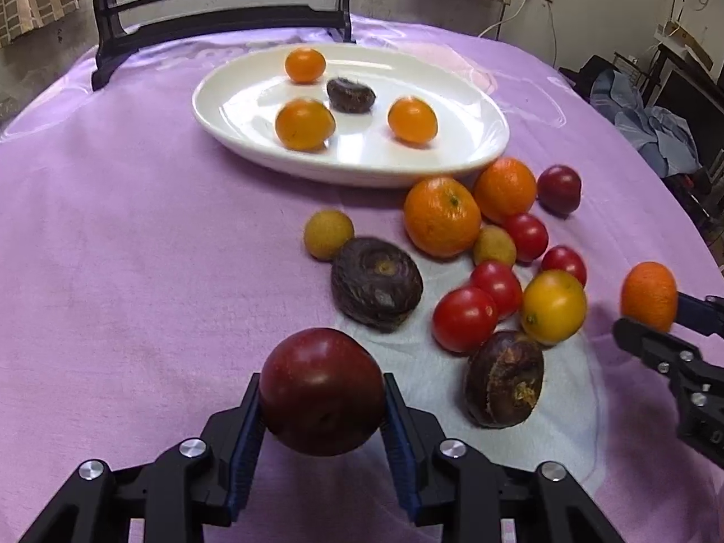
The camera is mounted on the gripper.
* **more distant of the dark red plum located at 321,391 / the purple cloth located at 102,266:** the purple cloth
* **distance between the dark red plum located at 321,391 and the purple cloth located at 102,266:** 15.3 cm
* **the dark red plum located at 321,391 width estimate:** 3.8 cm
